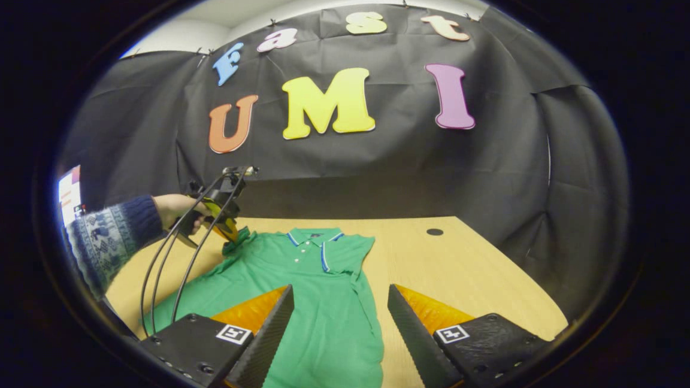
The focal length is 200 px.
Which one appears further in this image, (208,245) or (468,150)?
(468,150)

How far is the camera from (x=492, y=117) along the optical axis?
51.3 centimetres

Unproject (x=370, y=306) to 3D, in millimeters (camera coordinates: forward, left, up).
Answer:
(259, -42, -203)

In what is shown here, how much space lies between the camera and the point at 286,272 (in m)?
0.360

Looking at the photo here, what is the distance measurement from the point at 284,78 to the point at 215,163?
544 mm

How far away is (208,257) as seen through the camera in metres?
0.407

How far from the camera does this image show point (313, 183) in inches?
27.59

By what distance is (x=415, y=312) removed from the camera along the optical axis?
92mm

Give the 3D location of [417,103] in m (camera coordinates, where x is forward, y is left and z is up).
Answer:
(0.576, -0.255, 0.362)

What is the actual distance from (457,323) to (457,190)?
25.56 inches

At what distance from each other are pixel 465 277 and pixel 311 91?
83.6 centimetres

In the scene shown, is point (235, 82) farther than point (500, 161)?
Yes

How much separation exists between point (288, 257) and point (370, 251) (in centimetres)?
19.7

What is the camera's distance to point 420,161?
2.019 ft

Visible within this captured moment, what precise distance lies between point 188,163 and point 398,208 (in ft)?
3.430

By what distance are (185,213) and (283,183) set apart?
1.512 ft

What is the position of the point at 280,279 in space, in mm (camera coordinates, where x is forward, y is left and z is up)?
(336, 130, -192)

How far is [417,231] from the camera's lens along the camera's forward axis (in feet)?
1.744

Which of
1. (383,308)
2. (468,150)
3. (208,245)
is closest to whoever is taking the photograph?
(383,308)

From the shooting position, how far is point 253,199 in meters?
0.757

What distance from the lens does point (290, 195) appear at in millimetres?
728

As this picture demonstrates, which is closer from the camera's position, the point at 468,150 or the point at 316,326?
the point at 316,326

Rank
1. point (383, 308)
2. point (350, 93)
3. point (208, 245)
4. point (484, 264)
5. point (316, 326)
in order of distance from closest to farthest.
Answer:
point (316, 326) < point (383, 308) < point (484, 264) < point (208, 245) < point (350, 93)
